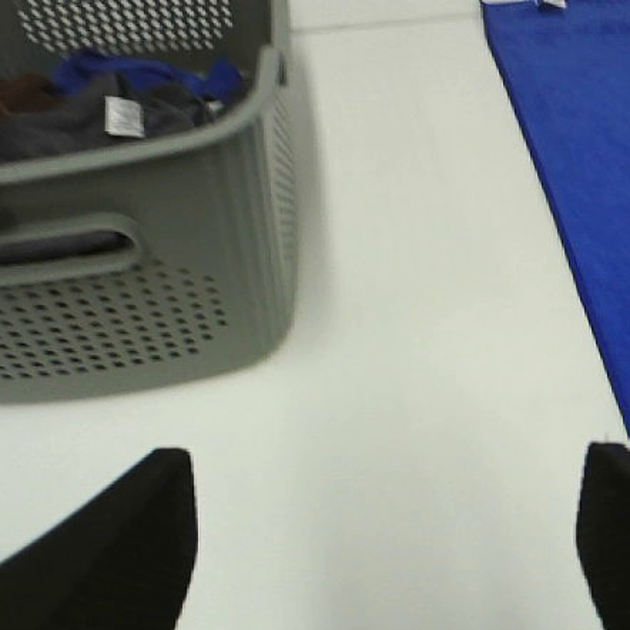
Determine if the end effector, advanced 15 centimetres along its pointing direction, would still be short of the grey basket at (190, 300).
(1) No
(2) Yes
2
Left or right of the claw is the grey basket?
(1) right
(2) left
2
